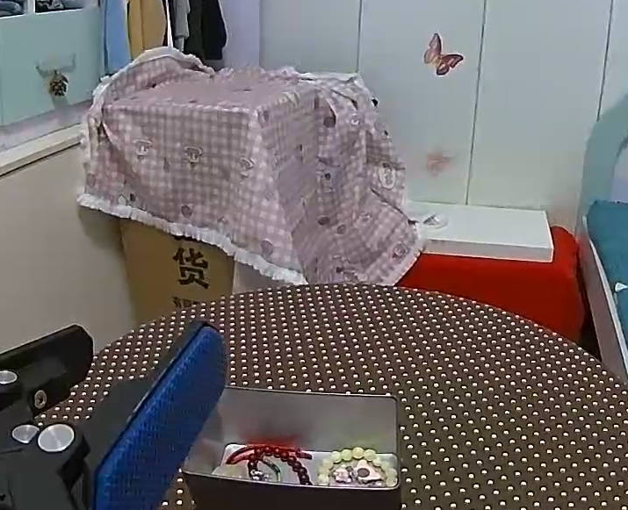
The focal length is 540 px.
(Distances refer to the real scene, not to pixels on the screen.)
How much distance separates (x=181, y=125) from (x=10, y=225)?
17.46 inches

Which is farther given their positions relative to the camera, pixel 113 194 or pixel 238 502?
pixel 113 194

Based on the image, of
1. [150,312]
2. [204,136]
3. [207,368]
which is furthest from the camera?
[150,312]

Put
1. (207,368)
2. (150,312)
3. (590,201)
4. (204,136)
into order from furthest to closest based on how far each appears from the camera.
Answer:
(590,201) > (150,312) > (204,136) > (207,368)

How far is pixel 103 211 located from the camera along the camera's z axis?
1.31 meters

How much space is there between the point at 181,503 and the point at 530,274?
1.25 metres

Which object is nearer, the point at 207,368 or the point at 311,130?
the point at 207,368

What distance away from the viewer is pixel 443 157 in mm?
1707

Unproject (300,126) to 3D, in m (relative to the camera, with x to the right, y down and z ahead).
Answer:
(-0.036, -0.305, 1.284)

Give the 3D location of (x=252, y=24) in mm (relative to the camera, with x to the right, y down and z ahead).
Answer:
(-226, -737, 1659)

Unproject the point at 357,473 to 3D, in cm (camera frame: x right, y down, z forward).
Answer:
(2.6, 17.0, 39.9)

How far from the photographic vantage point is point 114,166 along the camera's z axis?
4.068 ft

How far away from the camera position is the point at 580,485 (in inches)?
14.17

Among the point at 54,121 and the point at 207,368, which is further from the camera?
the point at 54,121

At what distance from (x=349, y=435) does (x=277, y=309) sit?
245 millimetres

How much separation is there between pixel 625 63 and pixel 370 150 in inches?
33.05

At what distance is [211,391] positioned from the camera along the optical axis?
0.12m

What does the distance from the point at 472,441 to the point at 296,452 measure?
0.14 m

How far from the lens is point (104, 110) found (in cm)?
120.8

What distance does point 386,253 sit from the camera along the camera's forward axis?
1531 mm

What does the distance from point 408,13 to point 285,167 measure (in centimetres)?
73.1

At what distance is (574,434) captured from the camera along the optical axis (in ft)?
1.35

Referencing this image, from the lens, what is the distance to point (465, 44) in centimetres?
152.9
